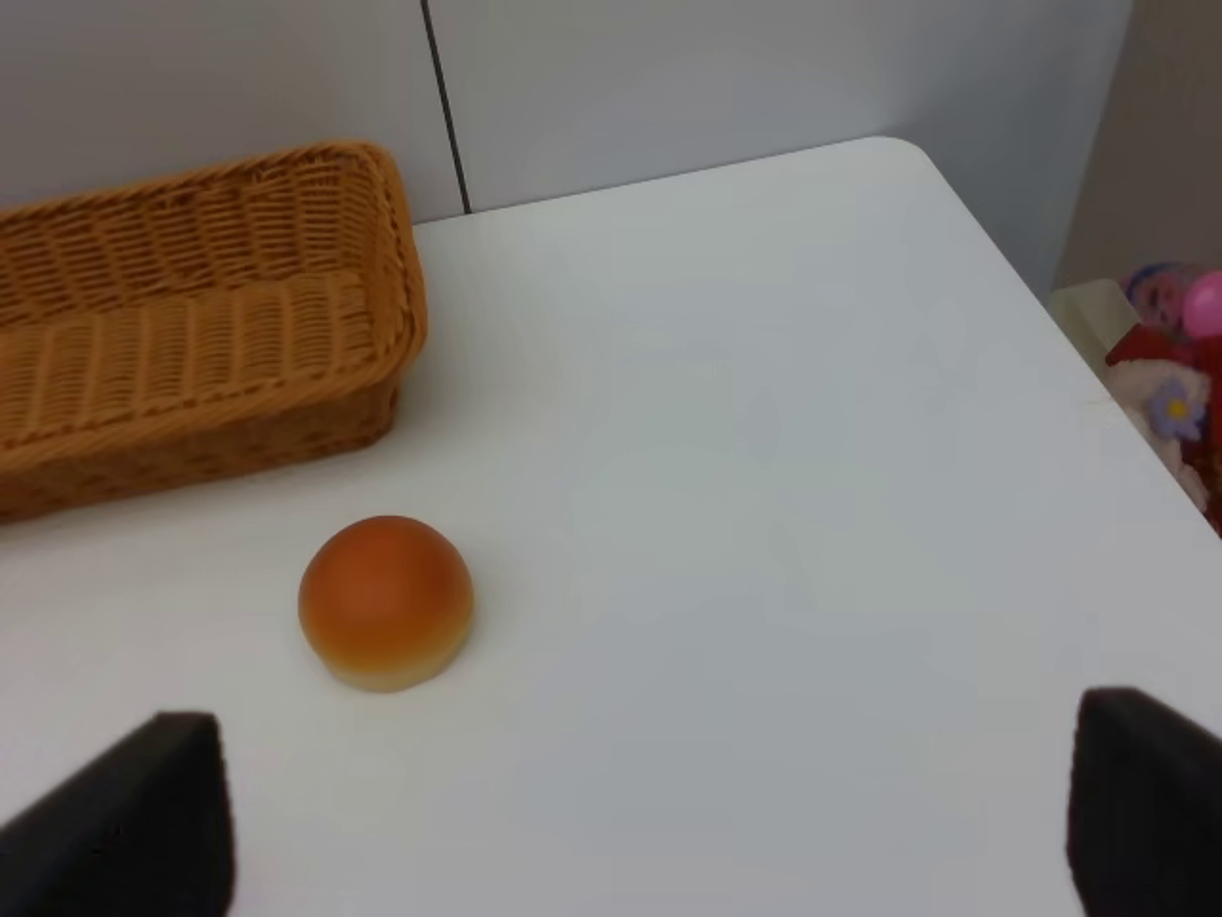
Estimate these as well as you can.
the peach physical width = 67 mm
